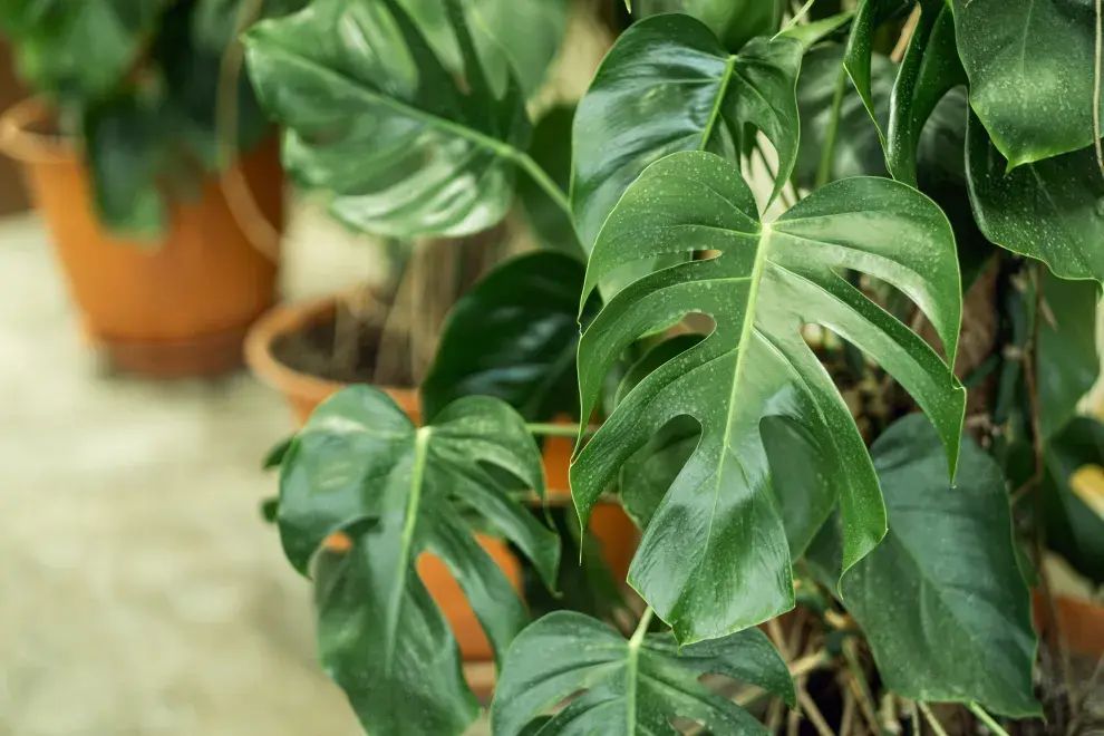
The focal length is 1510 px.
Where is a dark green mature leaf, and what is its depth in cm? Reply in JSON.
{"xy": [758, 370], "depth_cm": 94.0}
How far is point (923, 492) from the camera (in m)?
1.088
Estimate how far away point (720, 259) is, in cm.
95.6
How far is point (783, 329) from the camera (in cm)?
94.5
